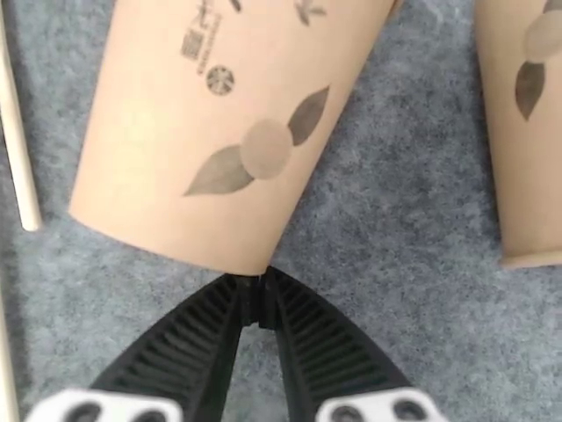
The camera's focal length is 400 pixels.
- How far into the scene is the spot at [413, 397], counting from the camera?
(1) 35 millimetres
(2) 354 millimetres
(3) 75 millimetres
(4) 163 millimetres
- 3
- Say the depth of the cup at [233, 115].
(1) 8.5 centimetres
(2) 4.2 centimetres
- 1
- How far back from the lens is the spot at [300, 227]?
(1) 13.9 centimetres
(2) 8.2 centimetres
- 1
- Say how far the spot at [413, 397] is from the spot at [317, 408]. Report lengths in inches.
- 0.7 inches
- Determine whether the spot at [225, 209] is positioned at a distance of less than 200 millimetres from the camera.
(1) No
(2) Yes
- 2
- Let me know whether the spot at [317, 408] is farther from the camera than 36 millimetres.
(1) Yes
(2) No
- 1
